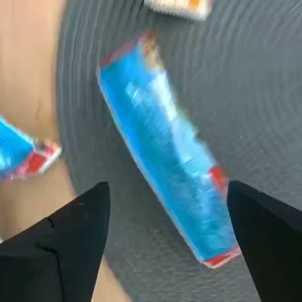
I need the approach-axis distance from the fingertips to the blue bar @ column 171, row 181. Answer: 2.8 cm
